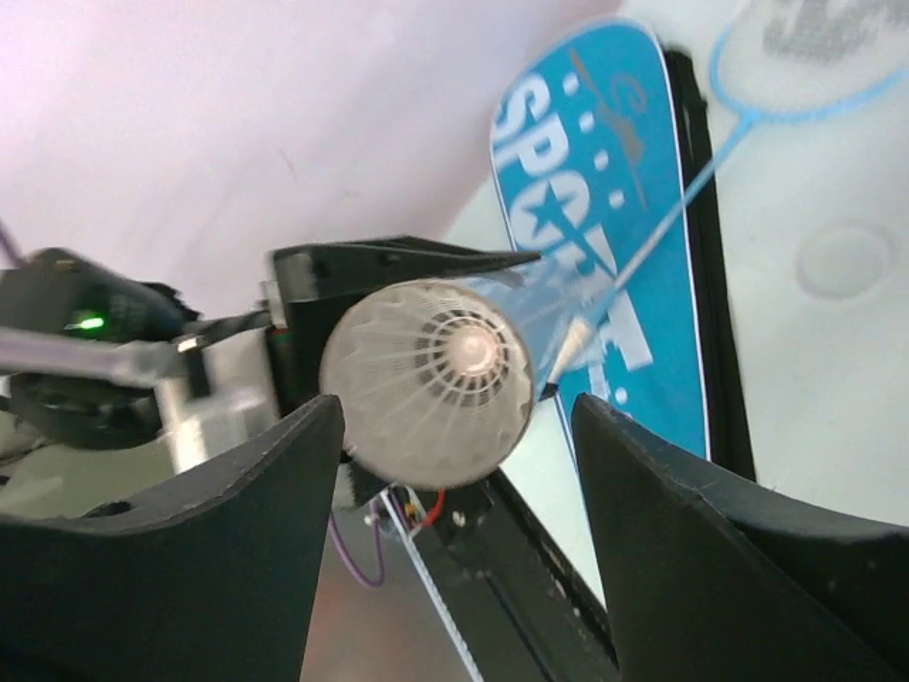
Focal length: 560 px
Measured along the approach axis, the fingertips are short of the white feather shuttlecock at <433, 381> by 27 millimetres.
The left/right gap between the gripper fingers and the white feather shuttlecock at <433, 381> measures 8 millimetres left.
